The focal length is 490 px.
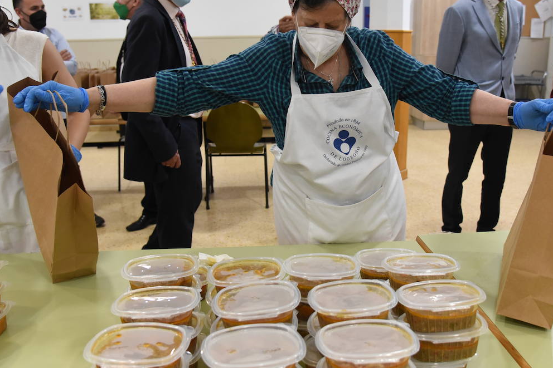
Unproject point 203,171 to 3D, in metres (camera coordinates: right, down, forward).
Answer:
(-0.89, -0.16, 6.06)

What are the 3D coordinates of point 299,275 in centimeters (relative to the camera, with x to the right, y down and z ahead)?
(5, 21, 111)

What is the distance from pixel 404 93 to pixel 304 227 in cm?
54

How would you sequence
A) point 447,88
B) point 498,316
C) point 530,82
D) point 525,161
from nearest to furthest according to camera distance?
point 498,316 → point 447,88 → point 525,161 → point 530,82

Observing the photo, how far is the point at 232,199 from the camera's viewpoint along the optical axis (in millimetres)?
4709

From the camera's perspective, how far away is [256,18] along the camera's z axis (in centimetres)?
764

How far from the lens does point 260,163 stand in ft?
19.5

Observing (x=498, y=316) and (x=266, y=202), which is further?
(x=266, y=202)

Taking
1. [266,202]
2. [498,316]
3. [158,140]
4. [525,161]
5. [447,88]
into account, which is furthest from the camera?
[525,161]

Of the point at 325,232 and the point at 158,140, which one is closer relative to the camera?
the point at 325,232

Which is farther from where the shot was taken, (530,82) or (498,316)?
(530,82)

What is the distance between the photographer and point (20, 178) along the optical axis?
161 cm

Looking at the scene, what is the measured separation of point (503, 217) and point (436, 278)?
3115 millimetres

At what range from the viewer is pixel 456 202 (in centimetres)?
335

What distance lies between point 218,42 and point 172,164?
5601 millimetres

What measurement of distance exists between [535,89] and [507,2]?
18.3 feet

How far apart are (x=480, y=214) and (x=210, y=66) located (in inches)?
113

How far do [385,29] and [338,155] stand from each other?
11.2 feet

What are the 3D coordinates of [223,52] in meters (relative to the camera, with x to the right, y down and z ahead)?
(-0.82, -2.07, 7.69)

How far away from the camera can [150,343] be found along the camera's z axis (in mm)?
883

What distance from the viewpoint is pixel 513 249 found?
110cm

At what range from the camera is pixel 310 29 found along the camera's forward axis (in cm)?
146

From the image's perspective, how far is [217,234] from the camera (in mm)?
3838
